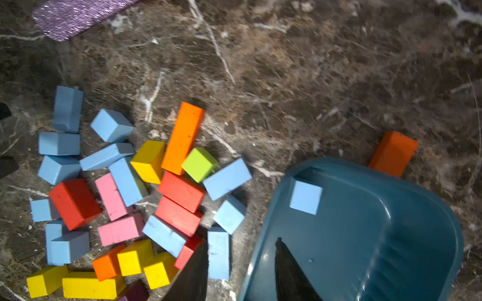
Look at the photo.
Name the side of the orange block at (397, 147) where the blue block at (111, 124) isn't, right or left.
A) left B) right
B) right
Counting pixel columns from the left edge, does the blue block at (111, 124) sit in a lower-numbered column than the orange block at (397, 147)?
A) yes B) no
A) yes
